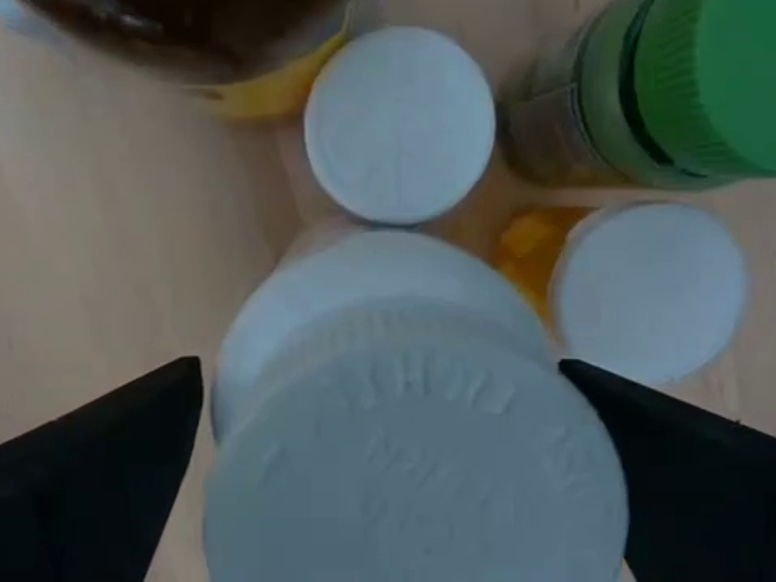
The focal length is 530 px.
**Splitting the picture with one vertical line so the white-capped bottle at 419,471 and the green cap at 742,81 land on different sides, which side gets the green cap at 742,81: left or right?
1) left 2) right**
2) right

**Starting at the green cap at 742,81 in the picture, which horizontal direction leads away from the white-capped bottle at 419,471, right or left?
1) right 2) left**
1) right

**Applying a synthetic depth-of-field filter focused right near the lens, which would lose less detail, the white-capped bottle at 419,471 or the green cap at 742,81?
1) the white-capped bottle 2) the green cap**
1) the white-capped bottle

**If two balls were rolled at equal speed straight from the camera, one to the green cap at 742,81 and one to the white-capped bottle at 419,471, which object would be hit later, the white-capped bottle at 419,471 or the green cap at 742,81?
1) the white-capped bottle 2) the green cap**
2) the green cap

